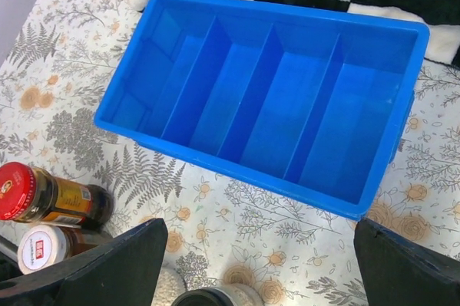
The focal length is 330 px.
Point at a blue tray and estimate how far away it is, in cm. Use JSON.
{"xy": [260, 88], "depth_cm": 41.9}
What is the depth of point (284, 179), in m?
0.35
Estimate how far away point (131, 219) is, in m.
0.47
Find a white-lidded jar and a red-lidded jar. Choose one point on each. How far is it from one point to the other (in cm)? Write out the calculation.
White-lidded jar: pixel (50, 243), depth ≈ 37.5 cm
Red-lidded jar: pixel (30, 195), depth ≈ 35.5 cm
Difference in the image plane ≈ 5.6 cm
Depth difference = 37.5 - 35.5 = 2.0 cm
Total distance = √(difference in the image plane² + depth difference²) = √(5.6² + 2.0²) = 5.9 cm
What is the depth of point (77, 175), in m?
0.51
